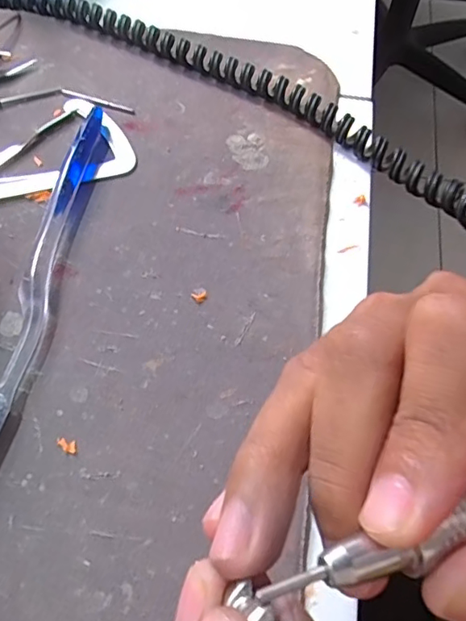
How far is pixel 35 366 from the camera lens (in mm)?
211

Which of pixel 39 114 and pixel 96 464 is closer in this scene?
pixel 96 464

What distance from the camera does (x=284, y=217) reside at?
254 millimetres

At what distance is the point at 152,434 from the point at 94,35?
24.9cm

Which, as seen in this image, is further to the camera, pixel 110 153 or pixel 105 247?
pixel 110 153

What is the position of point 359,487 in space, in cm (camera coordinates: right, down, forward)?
(2.5, 3.5, 11.0)

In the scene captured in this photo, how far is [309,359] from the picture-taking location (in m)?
0.132

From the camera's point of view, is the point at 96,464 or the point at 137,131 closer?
the point at 96,464

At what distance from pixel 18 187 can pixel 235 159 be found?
0.107 m

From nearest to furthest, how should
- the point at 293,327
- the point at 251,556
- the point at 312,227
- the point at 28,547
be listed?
the point at 251,556 < the point at 28,547 < the point at 293,327 < the point at 312,227

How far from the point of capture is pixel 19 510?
0.185m

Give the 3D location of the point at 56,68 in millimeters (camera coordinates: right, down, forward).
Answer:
(-102, -140, 303)

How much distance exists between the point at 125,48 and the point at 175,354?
202 millimetres

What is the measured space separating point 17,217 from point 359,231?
6.30 inches

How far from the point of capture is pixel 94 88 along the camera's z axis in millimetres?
295

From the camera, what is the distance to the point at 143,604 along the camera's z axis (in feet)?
0.571

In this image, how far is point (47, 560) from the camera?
0.586ft

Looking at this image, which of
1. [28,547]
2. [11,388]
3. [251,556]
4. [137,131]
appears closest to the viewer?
[251,556]

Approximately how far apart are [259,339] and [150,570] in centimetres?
9.3

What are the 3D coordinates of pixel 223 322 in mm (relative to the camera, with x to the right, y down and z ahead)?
(-4, 5, 225)

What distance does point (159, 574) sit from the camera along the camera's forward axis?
178mm

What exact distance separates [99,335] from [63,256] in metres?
0.045

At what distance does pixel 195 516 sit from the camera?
18.8 cm
